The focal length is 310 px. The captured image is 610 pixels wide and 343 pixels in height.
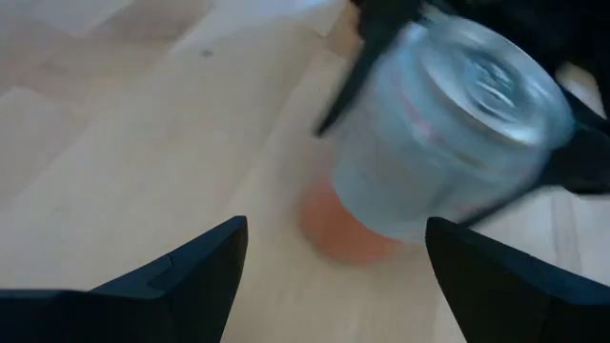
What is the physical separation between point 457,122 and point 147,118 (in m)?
0.175

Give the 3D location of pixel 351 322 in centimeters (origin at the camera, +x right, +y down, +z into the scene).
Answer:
(2.4, 8.1, 16.8)

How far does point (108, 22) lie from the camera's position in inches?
8.55

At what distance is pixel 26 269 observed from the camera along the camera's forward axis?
0.455ft

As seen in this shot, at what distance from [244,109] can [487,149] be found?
159 millimetres

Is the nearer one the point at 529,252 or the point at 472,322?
the point at 472,322

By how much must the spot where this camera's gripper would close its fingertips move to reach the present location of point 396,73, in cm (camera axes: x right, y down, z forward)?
(2.1, -5.5, 0.1)

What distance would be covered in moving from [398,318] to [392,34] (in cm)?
15.1

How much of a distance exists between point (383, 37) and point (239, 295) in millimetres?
142

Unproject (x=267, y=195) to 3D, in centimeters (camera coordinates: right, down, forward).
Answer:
(-2.5, 1.3, 18.9)

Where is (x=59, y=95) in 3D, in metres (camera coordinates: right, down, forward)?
(-0.148, -0.047, 0.181)

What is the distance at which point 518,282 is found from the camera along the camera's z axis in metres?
0.065

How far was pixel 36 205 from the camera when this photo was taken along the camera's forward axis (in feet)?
0.498

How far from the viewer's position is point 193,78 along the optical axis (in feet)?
0.705

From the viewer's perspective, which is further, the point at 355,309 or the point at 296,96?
the point at 296,96

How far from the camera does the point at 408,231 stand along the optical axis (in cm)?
13.4

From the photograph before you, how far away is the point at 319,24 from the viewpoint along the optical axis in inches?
11.20

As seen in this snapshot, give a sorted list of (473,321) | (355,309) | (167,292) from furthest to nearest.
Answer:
(355,309)
(473,321)
(167,292)

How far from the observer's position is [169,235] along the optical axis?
0.533 ft

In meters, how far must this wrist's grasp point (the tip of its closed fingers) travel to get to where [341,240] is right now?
0.083

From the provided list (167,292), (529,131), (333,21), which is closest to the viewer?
(167,292)

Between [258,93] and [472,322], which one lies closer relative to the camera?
[472,322]

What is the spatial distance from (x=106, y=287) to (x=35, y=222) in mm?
127

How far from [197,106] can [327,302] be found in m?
0.148

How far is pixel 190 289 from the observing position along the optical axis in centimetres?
6.6

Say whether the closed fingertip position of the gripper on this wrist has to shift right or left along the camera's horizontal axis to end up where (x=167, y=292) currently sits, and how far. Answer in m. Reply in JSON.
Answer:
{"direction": "left", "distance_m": 0.037}

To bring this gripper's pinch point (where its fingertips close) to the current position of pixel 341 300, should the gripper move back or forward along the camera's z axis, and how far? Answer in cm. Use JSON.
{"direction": "forward", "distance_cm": 6.3}
